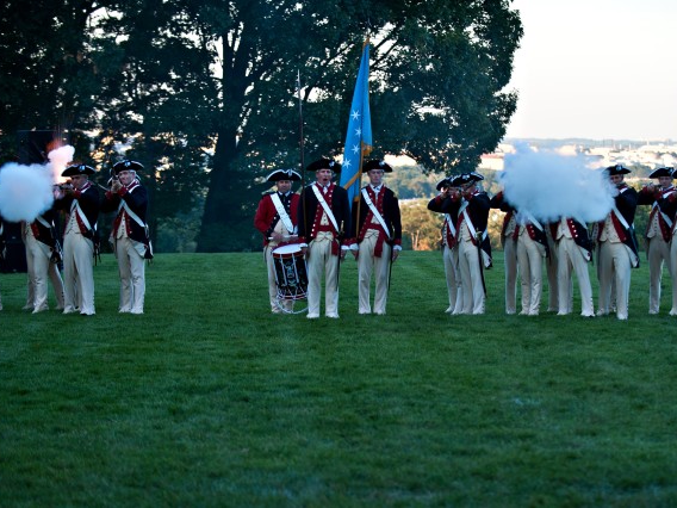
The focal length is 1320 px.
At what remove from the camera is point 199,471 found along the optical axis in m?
7.89

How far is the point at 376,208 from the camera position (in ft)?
55.3

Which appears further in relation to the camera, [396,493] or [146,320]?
[146,320]

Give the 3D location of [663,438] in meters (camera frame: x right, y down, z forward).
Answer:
(2.12, 1.20, 8.62)

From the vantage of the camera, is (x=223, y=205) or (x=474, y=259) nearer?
(x=474, y=259)

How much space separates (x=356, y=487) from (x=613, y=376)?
4.39 metres

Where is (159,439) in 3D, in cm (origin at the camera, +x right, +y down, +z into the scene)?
(-120, 124, 883)

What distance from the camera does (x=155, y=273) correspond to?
2719cm

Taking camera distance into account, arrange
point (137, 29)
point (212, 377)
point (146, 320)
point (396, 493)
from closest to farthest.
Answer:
point (396, 493)
point (212, 377)
point (146, 320)
point (137, 29)

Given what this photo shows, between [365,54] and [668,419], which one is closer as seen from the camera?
[668,419]

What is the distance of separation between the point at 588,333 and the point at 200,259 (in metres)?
19.1

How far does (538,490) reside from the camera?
7.34 m

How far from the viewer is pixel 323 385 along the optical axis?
1094 cm

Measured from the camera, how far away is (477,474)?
7715mm

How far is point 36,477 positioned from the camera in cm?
781

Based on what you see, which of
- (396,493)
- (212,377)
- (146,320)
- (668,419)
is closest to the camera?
(396,493)

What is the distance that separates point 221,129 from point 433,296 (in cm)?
2612

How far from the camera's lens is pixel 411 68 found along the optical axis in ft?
146

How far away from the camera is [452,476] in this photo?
765 centimetres

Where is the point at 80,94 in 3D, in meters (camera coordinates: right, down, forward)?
(-8.22, -5.07, 42.10)

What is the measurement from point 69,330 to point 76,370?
11.0ft

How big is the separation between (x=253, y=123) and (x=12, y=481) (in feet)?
121

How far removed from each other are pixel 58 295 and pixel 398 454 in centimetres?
1072
